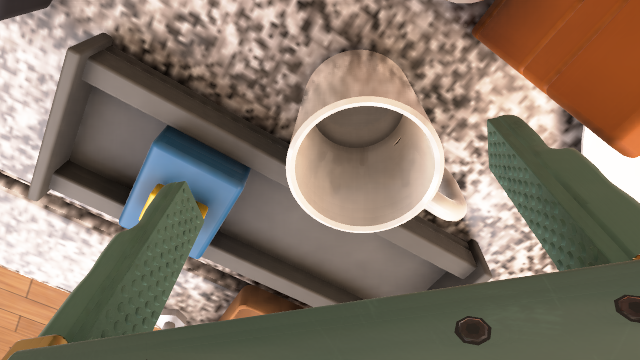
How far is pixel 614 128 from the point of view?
111mm

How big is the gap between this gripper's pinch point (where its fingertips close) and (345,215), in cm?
5.5

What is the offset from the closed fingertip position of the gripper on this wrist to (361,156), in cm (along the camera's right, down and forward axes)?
(2.1, -1.2, 10.2)

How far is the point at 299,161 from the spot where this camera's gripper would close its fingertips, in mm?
48

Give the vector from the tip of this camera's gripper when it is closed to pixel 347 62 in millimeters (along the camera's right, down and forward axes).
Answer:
(9, -59, 59)

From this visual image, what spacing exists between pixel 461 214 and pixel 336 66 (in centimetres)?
10.0

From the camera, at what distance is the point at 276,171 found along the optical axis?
0.250 meters

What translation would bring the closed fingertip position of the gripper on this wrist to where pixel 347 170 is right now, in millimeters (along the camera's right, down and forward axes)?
(11, -3, 87)

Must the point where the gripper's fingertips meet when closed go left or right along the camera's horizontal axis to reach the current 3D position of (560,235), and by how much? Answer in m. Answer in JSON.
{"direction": "right", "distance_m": 0.051}

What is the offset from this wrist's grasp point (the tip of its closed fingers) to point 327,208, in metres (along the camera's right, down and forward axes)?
(-0.001, 0.016, 0.050)

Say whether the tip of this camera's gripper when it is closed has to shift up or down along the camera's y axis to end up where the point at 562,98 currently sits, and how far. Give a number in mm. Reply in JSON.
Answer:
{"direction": "up", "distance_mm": 25}

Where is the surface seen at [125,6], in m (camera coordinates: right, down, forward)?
(-0.109, -0.098, 0.229)

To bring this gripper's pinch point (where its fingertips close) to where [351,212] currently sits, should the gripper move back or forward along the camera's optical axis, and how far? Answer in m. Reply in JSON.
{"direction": "forward", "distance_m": 0.054}

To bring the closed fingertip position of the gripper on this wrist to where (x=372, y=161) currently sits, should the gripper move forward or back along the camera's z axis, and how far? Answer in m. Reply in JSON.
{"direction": "forward", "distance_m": 0.094}

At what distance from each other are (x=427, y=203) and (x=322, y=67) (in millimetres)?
96

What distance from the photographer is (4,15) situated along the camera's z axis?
19.3 cm

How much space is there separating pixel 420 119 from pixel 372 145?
0.315 feet

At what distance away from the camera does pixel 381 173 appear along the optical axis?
232 millimetres

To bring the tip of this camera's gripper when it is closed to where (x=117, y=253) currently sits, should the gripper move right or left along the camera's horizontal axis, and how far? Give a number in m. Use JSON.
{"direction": "left", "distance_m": 0.065}

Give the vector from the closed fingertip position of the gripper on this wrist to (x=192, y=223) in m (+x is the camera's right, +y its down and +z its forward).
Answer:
(-0.053, 0.019, 0.001)
